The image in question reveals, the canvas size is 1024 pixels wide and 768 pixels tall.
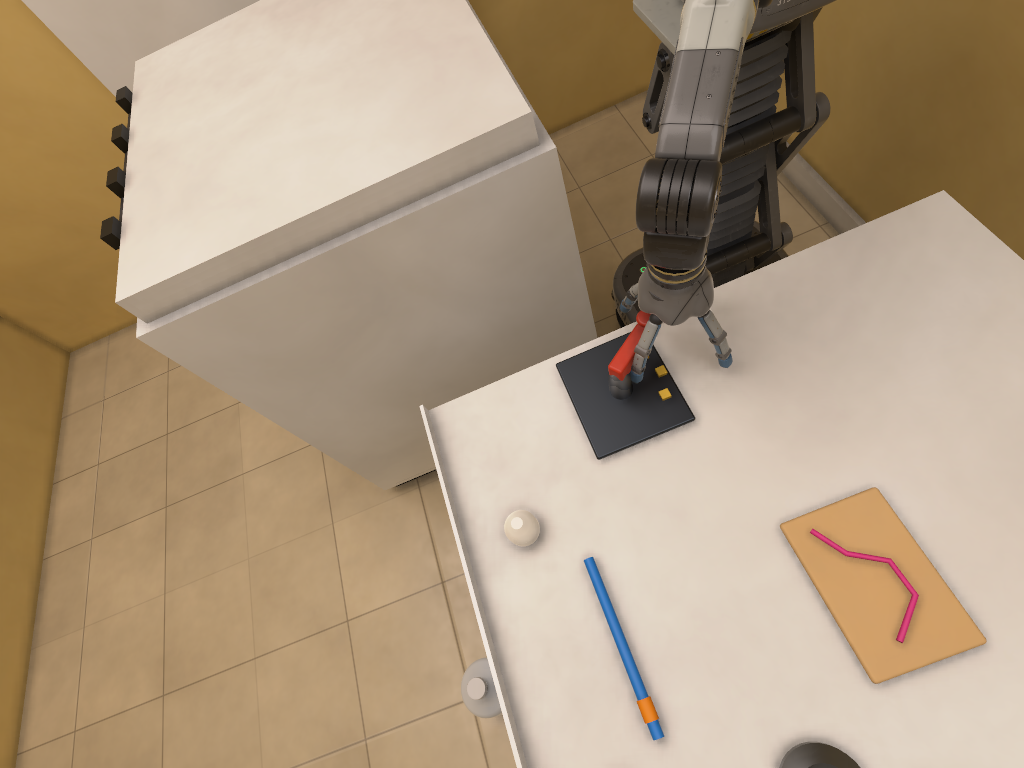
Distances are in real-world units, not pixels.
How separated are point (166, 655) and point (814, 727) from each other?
182.4 cm

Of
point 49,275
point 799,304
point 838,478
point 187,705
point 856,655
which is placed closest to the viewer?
point 856,655

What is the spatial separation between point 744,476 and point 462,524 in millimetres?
341

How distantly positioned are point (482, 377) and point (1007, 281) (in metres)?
0.941

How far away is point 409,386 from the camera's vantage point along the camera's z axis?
48.81 inches

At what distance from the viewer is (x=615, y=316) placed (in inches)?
70.34

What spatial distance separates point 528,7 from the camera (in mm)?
1832

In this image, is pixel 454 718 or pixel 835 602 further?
pixel 454 718

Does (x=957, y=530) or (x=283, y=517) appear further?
(x=283, y=517)

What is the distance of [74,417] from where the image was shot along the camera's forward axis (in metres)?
2.215

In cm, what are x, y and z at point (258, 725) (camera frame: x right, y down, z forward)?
(-69.5, 93.7, 148.6)

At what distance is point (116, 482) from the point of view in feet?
6.572

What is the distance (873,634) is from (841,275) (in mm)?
430

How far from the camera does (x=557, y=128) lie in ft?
7.386

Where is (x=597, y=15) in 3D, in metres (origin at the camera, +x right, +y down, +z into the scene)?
(0.304, -1.310, 1.926)

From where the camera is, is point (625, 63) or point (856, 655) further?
point (625, 63)

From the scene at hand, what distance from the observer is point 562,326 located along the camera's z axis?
4.054ft

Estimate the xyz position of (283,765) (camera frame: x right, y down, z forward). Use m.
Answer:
(-0.601, 1.003, 1.425)

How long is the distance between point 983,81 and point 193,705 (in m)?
2.467

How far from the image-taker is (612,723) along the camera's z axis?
54.7cm

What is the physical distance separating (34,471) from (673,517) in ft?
7.976

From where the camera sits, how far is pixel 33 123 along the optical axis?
1.660m

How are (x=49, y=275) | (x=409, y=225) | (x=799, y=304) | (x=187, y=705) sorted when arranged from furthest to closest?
(x=49, y=275) > (x=187, y=705) > (x=409, y=225) > (x=799, y=304)
